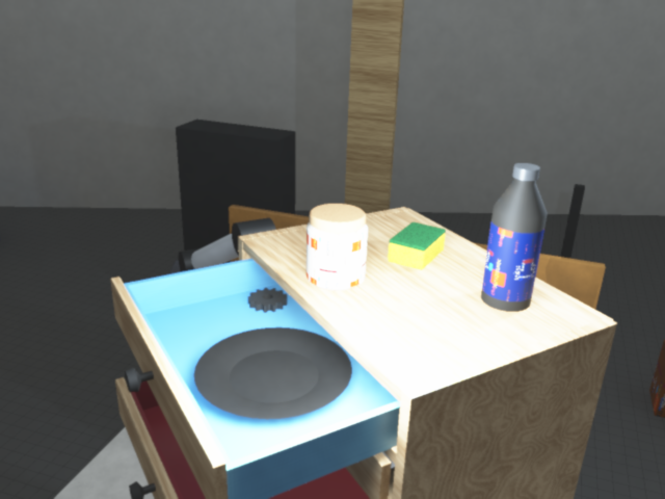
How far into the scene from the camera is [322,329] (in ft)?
2.886

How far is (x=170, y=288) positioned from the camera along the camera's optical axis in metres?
0.909

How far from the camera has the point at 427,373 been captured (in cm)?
65.4

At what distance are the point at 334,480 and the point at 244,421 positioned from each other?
0.209 meters

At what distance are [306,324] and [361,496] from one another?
0.239 m

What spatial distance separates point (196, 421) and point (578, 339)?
1.445 ft

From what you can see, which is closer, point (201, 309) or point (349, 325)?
point (349, 325)

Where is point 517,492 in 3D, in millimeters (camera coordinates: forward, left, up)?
(790, -236, -309)

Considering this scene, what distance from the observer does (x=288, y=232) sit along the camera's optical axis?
0.992 meters

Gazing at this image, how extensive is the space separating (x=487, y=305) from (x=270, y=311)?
316 millimetres

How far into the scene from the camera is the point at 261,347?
0.821 m

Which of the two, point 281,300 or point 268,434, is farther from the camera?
point 281,300

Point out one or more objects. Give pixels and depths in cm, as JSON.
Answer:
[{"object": "sponge", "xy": [416, 245], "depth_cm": 87.1}, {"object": "jar", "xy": [336, 246], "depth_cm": 78.5}, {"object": "bottle", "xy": [514, 243], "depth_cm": 74.2}, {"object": "gear", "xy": [267, 299], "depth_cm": 93.0}]

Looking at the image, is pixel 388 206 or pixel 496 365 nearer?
pixel 496 365

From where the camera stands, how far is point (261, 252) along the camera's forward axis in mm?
921

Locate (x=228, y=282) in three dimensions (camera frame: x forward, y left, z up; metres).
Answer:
(0.952, 0.157, -0.049)

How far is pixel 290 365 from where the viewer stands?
0.791 m

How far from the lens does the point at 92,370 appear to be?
2.573 meters
